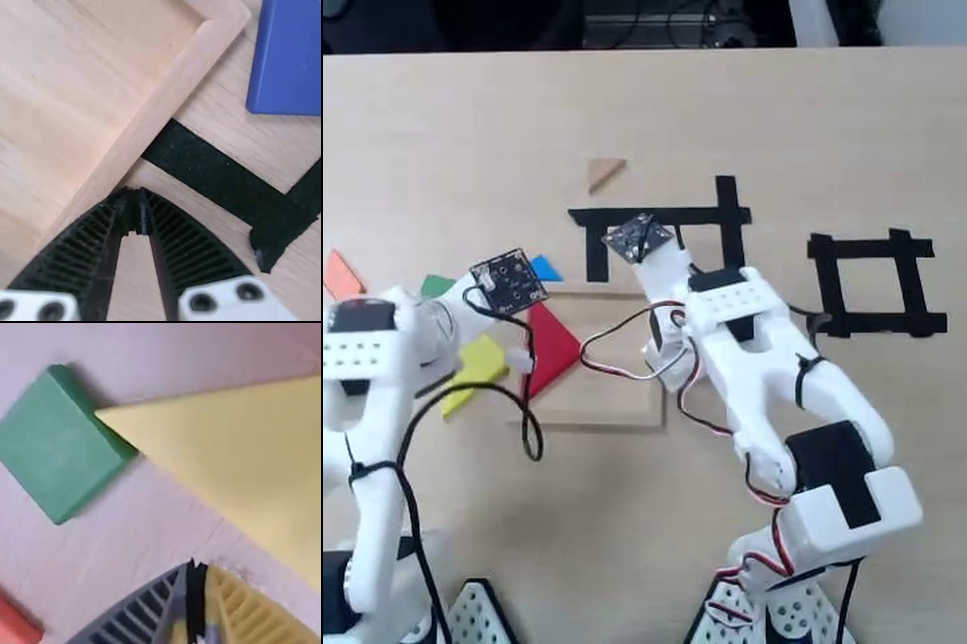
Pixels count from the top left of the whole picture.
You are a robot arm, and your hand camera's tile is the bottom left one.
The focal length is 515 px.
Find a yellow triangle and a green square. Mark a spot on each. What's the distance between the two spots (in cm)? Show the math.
Yellow triangle: pixel (265, 470), depth ≈ 14.8 cm
Green square: pixel (53, 441), depth ≈ 15.7 cm
Offset across the image ≈ 6.4 cm
Depth offset = 15.7 - 14.8 = 0.9 cm
Straight-line distance = √(offset across the image² + depth offset²) = √(6.4² + 0.9²) = 6.5 cm
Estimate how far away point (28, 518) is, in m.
0.18
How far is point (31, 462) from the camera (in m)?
0.16
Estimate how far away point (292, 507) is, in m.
0.15
